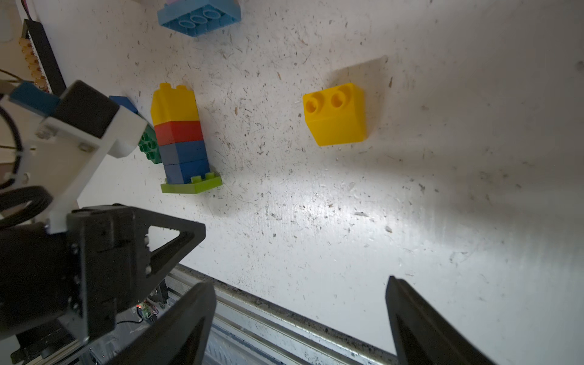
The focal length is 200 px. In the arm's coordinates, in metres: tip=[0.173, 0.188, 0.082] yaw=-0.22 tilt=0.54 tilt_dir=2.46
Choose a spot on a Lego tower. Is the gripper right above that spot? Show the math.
Lego tower: pixel (182, 139)
Where the gripper would land: (345, 225)
Error right in the picture ≈ -0.158 m
Error up in the picture ≈ 0.060 m
Picture right, in the arm's axes = (cos(yaw), sin(yaw)) = (cos(-0.22), sin(-0.22)) = (0.976, -0.218)
Picture up, in the arm's axes = (-sin(yaw), cos(yaw)) = (0.218, 0.976)
Move = error right × picture right + error up × picture up = -0.158 × (0.976, -0.218) + 0.060 × (0.218, 0.976) = (-0.141, 0.093) m
Goal = tip + move = (0.173, 0.188) + (-0.141, 0.093) = (0.032, 0.281) m
Distance to move = √((-0.141)² + 0.093²) = 0.169 m
Lined up (within 0.02 m)? 0.169 ≥ 0.02, so no
